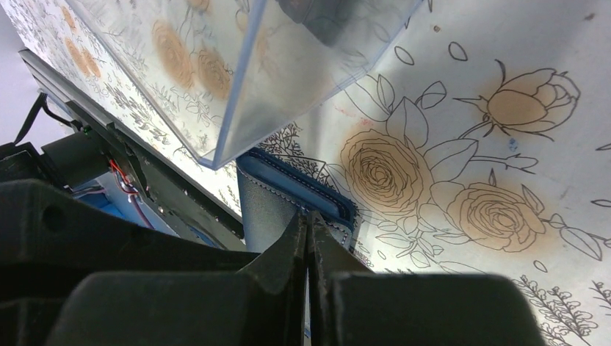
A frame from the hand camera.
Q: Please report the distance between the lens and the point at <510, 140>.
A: 8.6 centimeters
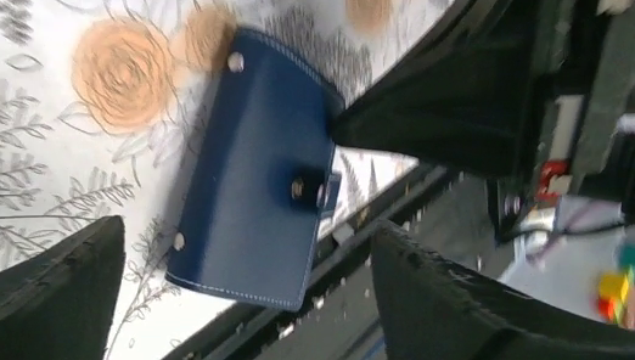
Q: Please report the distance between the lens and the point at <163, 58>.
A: 18.9 centimeters
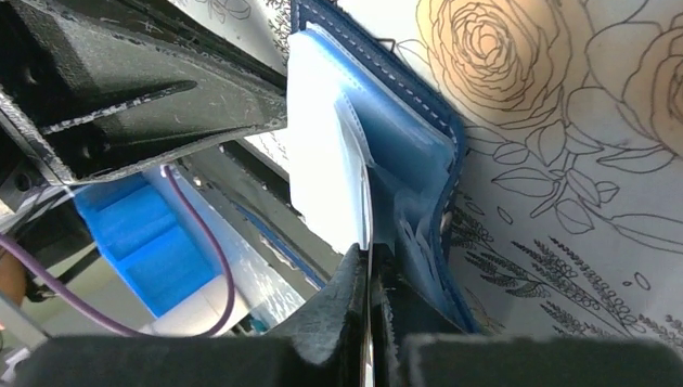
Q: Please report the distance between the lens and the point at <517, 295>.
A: 13.5 centimeters
